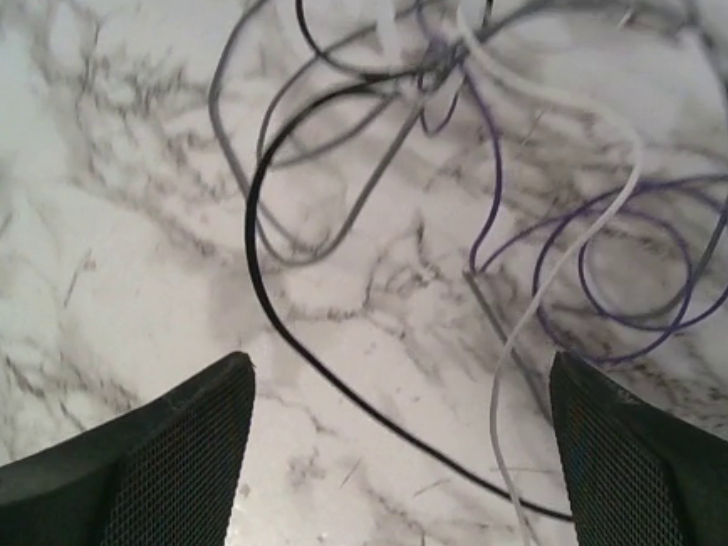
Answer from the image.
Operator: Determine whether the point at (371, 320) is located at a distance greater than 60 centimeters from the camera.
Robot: no
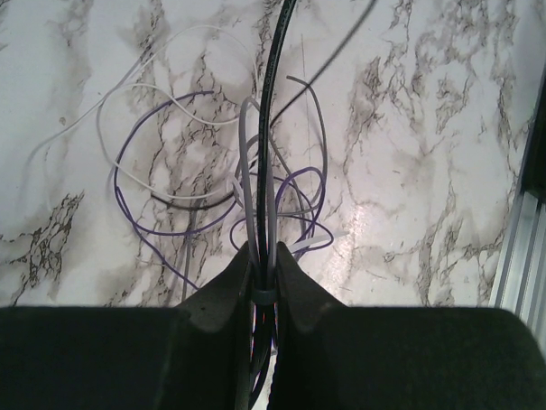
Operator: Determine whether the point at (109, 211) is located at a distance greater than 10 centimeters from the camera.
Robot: yes
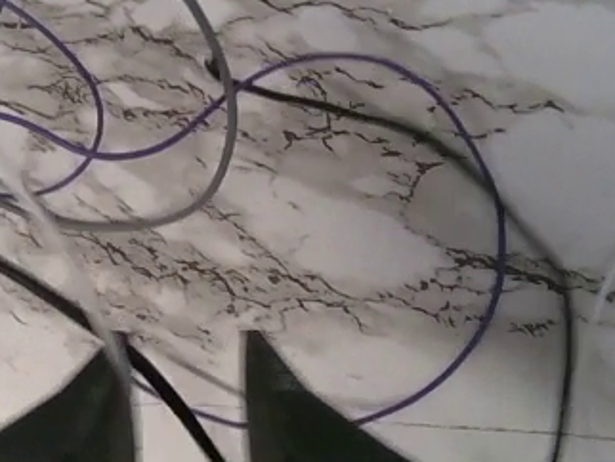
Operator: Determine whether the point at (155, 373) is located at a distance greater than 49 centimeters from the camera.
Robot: no
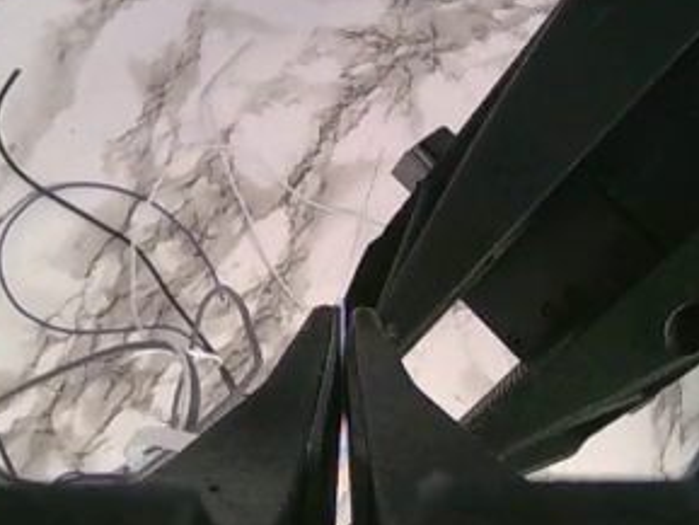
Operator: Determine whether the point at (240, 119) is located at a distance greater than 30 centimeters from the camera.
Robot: yes
